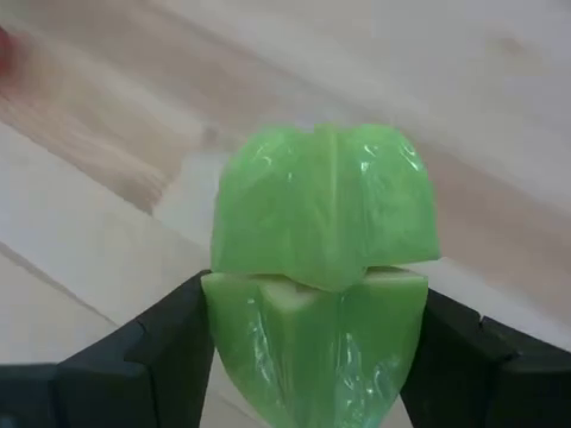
3D dist the spot at pixel (189, 39) to the spot at pixel (245, 251): 4.6 inches.
the spot at pixel (189, 224) distance from the spot at pixel (386, 369): 3.8 inches.
distant one of the spot at pixel (105, 184), the spot at pixel (245, 251): The spot at pixel (105, 184).
distance from camera to the spot at pixel (125, 167): 6.2 inches.
the spot at pixel (189, 39) distance from viewpoint: 6.4 inches.
more remote of the spot at pixel (386, 369) and the spot at pixel (189, 224): The spot at pixel (189, 224).
lens-to-spot at pixel (535, 44) distance: 6.1 inches.
